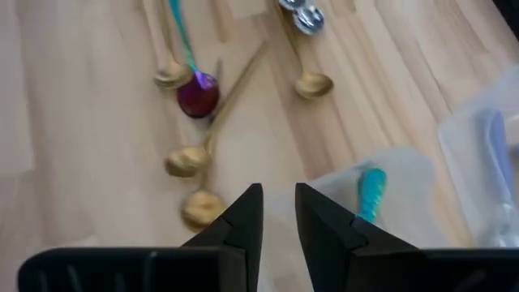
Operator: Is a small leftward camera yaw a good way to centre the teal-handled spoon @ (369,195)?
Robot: no
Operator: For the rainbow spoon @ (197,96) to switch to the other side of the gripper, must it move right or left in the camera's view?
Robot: right
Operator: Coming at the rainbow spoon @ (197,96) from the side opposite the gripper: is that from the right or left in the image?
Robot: left
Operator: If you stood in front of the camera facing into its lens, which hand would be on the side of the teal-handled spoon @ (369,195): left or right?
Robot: left
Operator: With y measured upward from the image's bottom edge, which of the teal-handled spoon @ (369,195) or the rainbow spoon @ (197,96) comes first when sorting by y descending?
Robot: the rainbow spoon
